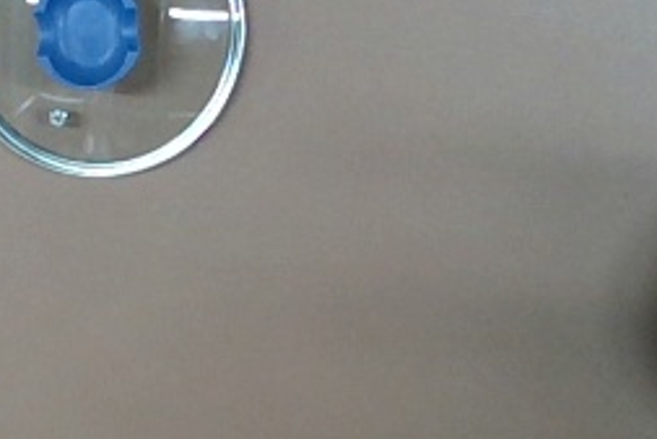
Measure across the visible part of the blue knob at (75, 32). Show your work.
Physical size ≈ 5.2 cm
Endpoints: (41, 35), (137, 29)
Size in pixels = √((137 − 41)² + (35 − 29)²) = 96 px
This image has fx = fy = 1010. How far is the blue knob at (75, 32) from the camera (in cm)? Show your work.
Distance = focal length × physical size ÷ size in pixels = 1010 × 5.2 ÷ 96 = 54.7 cm
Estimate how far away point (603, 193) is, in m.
0.601
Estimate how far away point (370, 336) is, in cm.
62.4
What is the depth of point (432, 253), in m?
0.612
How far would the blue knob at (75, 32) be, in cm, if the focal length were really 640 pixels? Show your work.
Distance = focal length × physical size ÷ size in pixels = 640 × 5.2 ÷ 96 = 34.7 cm
